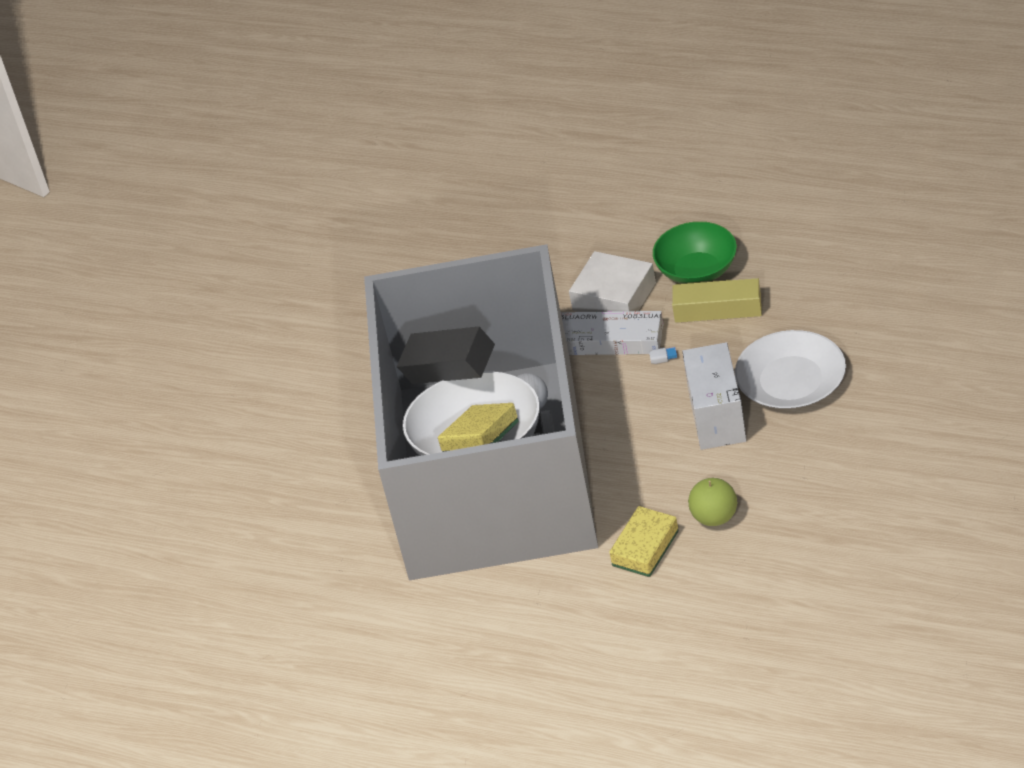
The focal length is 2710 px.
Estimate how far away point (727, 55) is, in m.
4.370
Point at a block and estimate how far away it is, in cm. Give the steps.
Position in the image: (446, 355)
Edges: (399, 360), (492, 350)
Size in the image = sqrt((492 - 399)^2 + (360 - 350)^2) = 94 px
Physical size ≈ 13.3 cm
Depth = focal length * physical size / size in the image = 2710 * 13.3 / 94 = 383.4 cm
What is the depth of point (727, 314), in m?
3.926
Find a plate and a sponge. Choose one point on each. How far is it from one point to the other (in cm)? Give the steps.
Plate: pixel (790, 369), depth ≈ 383.4 cm
Sponge: pixel (479, 426), depth ≈ 362.0 cm
Gap across the image ≈ 44.4 cm
Depth gap = 383.4 - 362.0 = 21.4 cm
Total distance = sqrt(gap across the image^2 + depth gap^2) = sqrt(44.4^2 + 21.4^2) = 49.3 cm
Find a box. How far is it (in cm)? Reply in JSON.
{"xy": [612, 332], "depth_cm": 390.9}
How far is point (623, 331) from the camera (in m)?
3.907
